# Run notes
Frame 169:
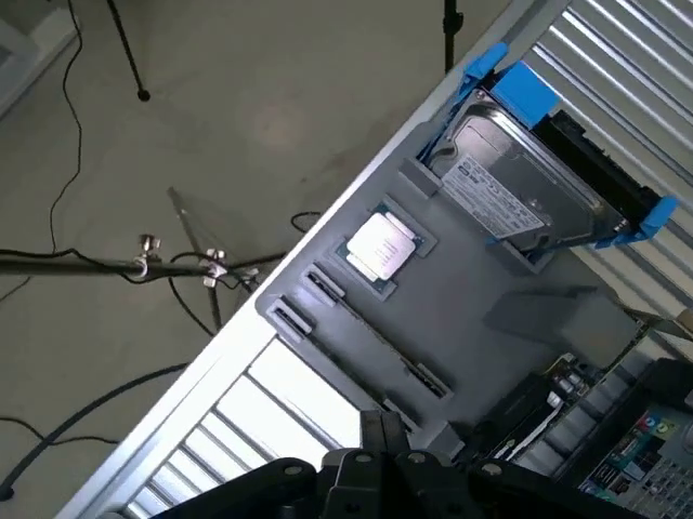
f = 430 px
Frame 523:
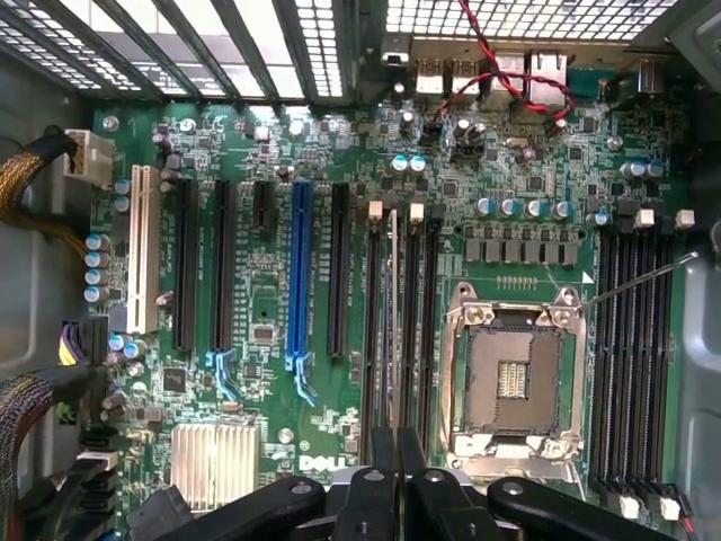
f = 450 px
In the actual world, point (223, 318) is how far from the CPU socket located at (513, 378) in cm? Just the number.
15.8
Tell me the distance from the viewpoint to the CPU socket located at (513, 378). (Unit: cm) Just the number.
23.8
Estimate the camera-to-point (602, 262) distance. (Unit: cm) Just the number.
23.7
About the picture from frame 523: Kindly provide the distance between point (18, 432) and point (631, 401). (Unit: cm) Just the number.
28.3
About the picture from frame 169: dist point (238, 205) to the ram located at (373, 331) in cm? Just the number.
97.8
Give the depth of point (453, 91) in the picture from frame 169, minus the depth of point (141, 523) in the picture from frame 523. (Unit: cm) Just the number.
17.1
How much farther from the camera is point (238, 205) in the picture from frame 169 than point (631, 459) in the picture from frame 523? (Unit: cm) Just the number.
98.4
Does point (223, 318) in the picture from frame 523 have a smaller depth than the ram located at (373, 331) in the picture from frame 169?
yes
